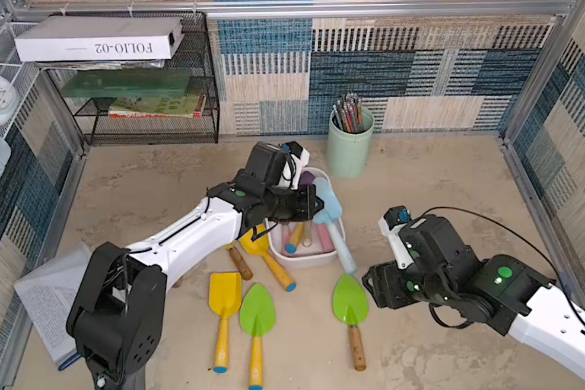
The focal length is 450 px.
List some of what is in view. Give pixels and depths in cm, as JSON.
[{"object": "coloured pencils bundle", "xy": [347, 109], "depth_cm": 104.7}, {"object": "green trowel yellow handle", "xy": [257, 313], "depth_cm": 91.8}, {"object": "yellow scoop yellow handle", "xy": [225, 289], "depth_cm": 93.5}, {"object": "green trowel wooden handle", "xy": [349, 303], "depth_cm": 93.2}, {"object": "mint green pencil cup", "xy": [347, 152], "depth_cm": 109.0}]
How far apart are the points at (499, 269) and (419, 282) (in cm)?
12.9
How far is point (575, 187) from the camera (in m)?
1.015
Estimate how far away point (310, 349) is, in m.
0.869
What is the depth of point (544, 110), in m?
1.118
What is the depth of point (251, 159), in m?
0.725
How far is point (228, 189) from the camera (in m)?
0.694
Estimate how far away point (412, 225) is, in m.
0.618
